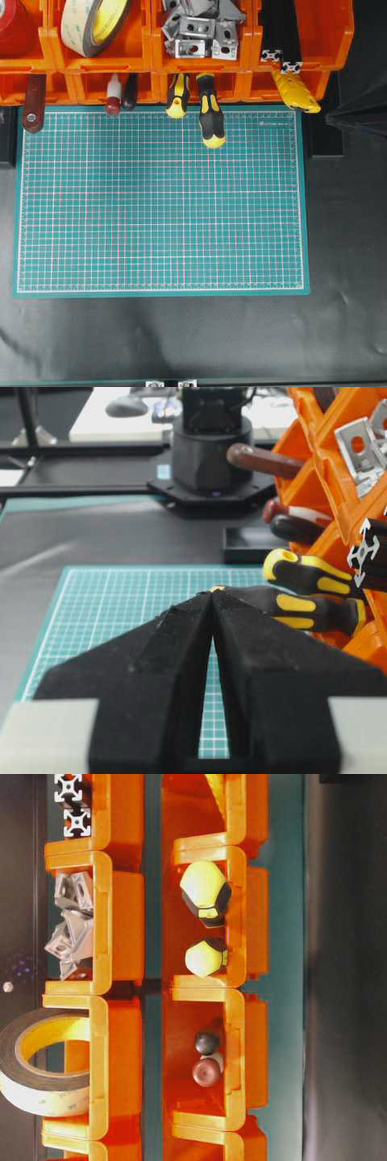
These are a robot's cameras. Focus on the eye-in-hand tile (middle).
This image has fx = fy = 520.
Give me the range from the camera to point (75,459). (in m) Around 0.843 m
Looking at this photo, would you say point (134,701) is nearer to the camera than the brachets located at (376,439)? Yes
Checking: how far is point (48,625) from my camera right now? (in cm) Around 53.7 cm
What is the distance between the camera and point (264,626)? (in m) Around 0.112 m
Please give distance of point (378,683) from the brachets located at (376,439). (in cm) Around 22.8 cm
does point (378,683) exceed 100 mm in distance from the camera No
